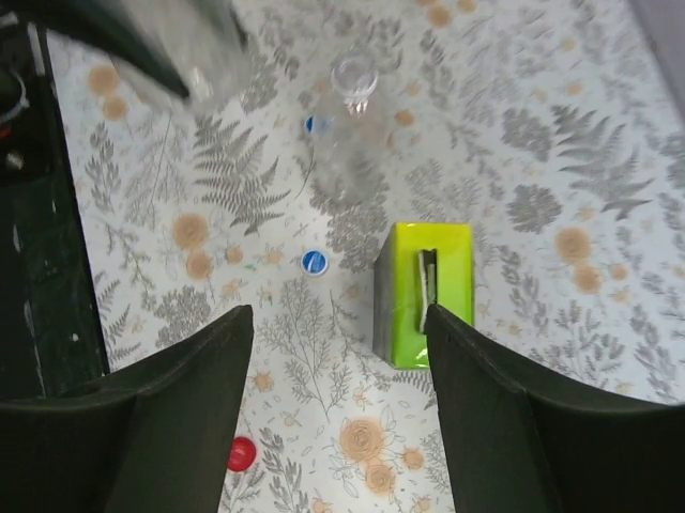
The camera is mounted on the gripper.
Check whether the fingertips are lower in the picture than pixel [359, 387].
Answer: No
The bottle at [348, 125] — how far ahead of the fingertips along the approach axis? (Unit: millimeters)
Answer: Roughly 195 mm
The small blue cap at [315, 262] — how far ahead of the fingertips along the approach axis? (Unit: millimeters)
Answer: Roughly 205 mm
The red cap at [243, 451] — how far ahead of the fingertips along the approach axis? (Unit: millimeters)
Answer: Roughly 41 mm
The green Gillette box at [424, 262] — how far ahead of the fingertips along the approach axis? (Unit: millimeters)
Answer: Roughly 93 mm
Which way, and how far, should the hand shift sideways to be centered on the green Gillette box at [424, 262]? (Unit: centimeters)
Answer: 5.3 cm right
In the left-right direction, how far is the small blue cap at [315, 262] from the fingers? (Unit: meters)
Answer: 0.029 m left
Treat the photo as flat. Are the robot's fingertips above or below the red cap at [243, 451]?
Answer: Above
